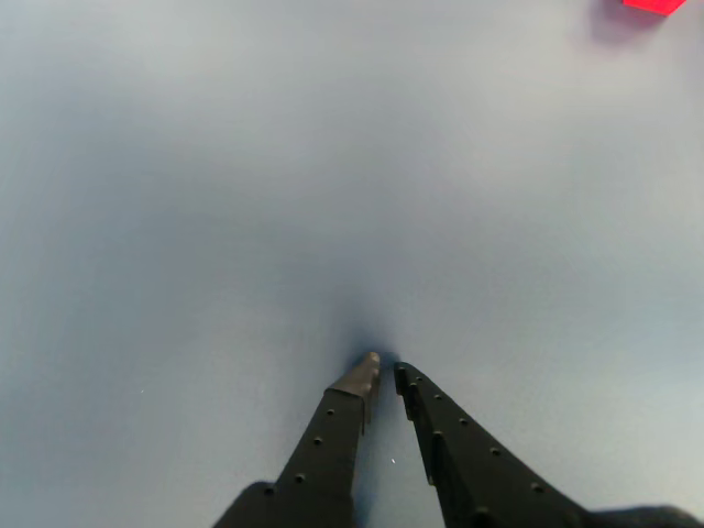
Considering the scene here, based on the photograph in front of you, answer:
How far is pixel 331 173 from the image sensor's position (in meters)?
0.105

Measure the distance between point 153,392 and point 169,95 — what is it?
118mm

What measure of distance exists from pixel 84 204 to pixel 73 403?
0.083m

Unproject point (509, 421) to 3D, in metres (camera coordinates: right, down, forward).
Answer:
(0.071, 0.068, 0.117)

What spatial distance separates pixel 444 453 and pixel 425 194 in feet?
0.279

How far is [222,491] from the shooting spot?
0.116m

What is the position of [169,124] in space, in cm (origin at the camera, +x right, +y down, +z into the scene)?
(-6.6, -5.3, 10.2)

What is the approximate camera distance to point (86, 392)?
0.111 metres

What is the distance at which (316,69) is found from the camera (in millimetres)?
102

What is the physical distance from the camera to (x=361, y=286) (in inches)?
4.30

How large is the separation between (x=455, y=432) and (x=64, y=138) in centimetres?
16.9

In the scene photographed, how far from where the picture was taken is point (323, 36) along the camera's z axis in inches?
3.97

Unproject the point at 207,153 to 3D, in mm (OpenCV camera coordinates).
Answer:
(-52, -42, 103)

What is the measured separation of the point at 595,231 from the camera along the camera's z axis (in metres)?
0.110

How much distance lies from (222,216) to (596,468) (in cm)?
19.6

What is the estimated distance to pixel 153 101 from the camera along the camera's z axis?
0.331 feet

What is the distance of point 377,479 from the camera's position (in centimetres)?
11.9
